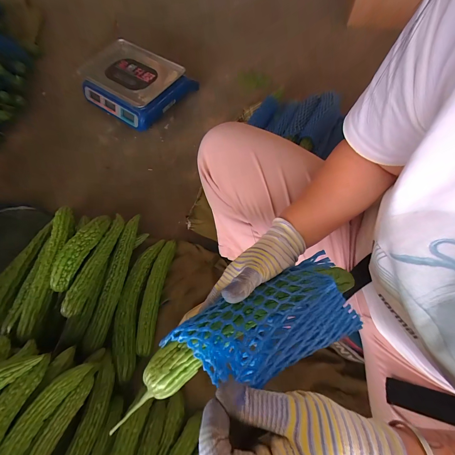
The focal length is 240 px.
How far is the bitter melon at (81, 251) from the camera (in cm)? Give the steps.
Edge pixels: (104, 215), (52, 290)
Physical span ≈ 21.0 cm
Span in the image = √((104 - 52)² + (290 - 215)²) = 91 px
Depth = focal length × physical span / span in the image = 240 × 21.0 / 91 = 55.4 cm
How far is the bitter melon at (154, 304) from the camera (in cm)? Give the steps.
Edge pixels: (167, 241), (139, 357)
Physical span ≈ 30.6 cm
Span in the image = √((167 - 139)² + (357 - 241)²) = 119 px
Depth = focal length × physical span / span in the image = 240 × 30.6 / 119 = 61.7 cm
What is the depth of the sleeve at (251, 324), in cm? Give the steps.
Edge pixels: (160, 347), (324, 252)
Physical span ≈ 20.3 cm
Span in the image = √((324 - 160)² + (347 - 252)²) = 190 px
Depth = focal length × physical span / span in the image = 240 × 20.3 / 190 = 25.6 cm
